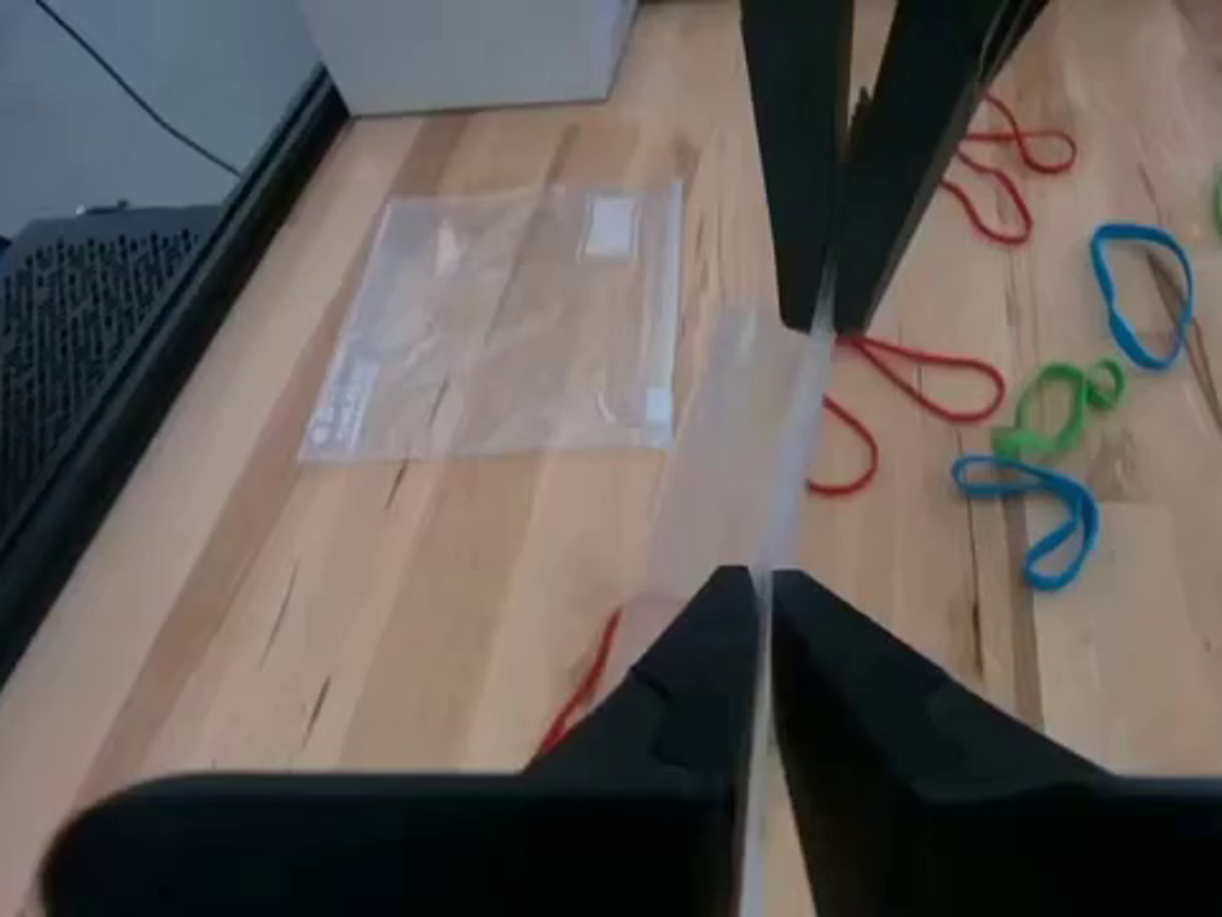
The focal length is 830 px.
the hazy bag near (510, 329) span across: 157 mm.
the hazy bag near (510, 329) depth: 366 mm.
